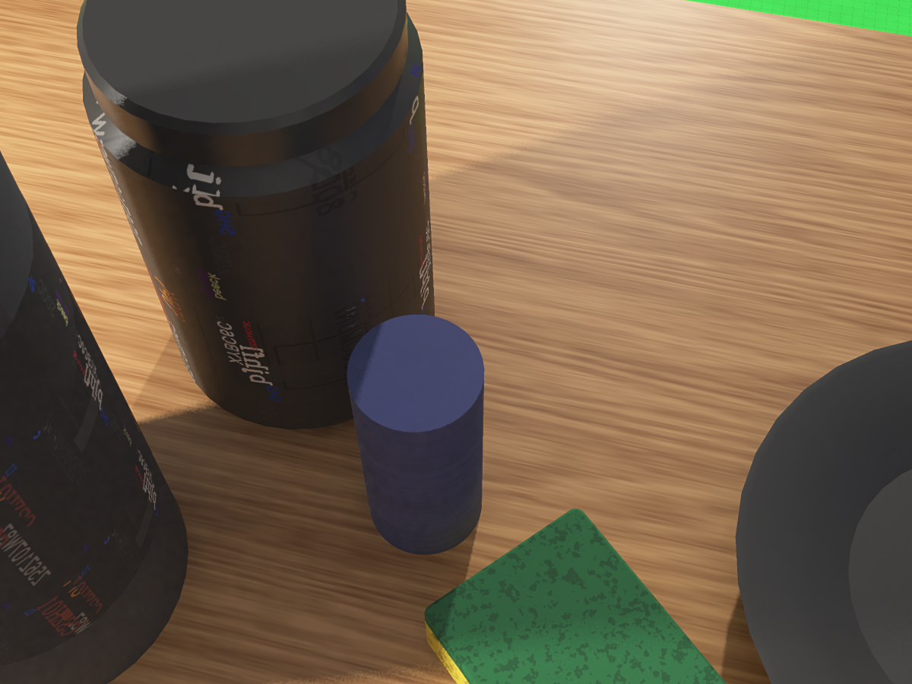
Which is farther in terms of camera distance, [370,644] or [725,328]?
[725,328]

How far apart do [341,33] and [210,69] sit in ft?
0.108

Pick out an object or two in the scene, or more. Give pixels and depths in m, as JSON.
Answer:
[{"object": "cylinder", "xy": [419, 430], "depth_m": 0.299}]

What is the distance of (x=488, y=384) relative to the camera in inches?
15.76

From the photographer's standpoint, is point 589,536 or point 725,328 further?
point 725,328

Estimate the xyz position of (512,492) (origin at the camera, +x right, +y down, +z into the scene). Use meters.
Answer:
(0.018, 0.049, 0.378)

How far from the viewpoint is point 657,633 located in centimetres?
32.7

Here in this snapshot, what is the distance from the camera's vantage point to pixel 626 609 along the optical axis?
0.331 metres

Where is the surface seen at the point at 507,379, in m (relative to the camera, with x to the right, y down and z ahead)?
(0.018, 0.013, 0.401)

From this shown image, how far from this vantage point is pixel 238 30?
28.7cm

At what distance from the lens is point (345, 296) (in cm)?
33.0

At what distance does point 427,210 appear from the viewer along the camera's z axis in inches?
13.79

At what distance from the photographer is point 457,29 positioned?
494 millimetres

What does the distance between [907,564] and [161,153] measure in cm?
25.1

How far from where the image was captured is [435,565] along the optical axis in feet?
1.198

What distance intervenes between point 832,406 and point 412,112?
0.562ft

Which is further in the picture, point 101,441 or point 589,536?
point 589,536
